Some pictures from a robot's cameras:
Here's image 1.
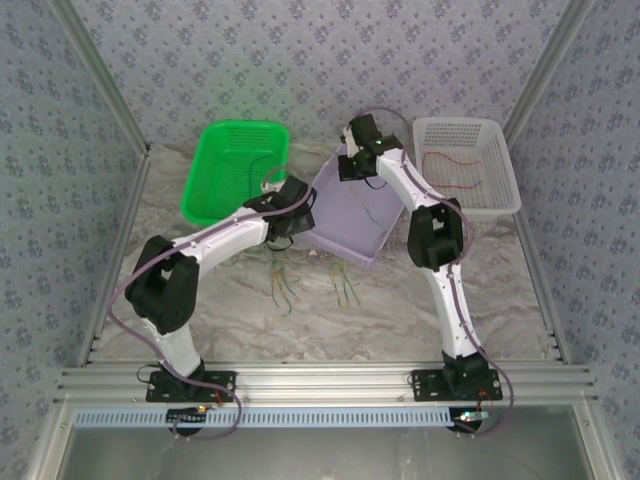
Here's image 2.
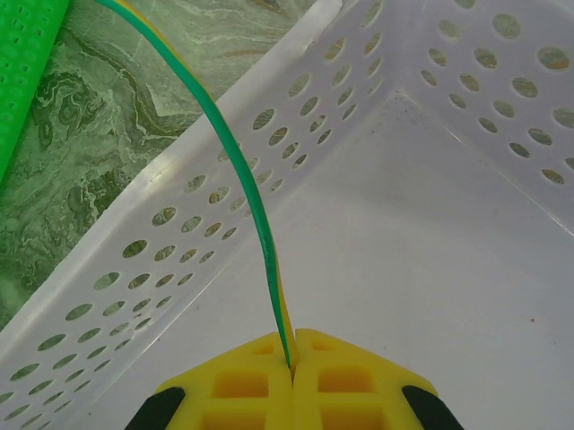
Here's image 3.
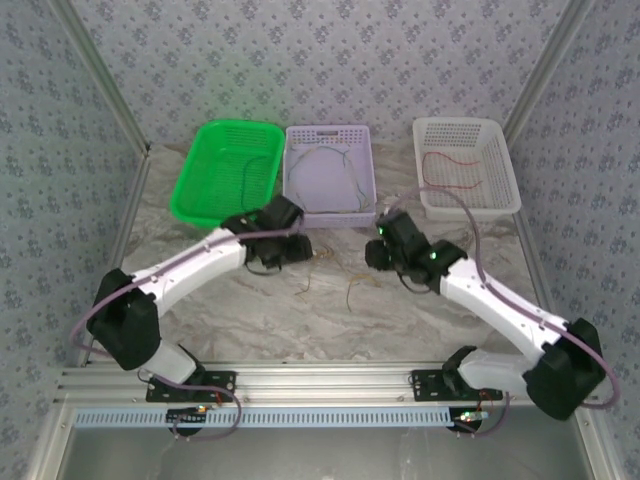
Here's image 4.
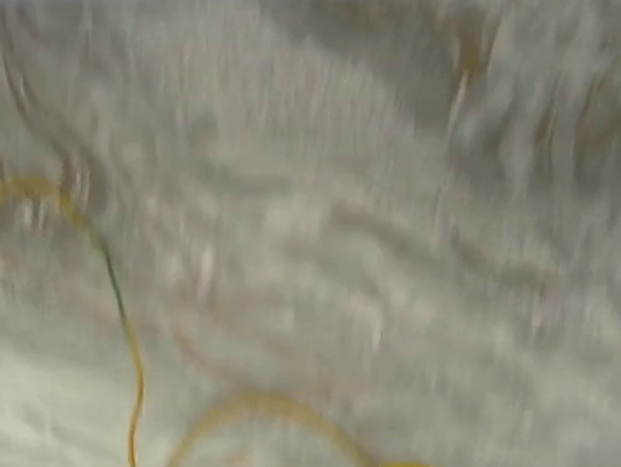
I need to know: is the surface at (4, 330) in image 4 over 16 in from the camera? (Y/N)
N
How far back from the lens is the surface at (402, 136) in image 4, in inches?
about 9.8 in
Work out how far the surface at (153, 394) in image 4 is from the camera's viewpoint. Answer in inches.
about 9.6 in
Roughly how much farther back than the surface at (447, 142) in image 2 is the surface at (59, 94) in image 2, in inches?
about 2.2 in
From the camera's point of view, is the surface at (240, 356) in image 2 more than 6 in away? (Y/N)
N
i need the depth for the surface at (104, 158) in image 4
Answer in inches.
about 10.4 in
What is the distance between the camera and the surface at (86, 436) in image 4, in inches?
about 9.6 in
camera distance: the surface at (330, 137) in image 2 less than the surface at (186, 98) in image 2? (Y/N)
Y
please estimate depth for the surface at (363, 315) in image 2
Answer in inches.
about 6.2 in
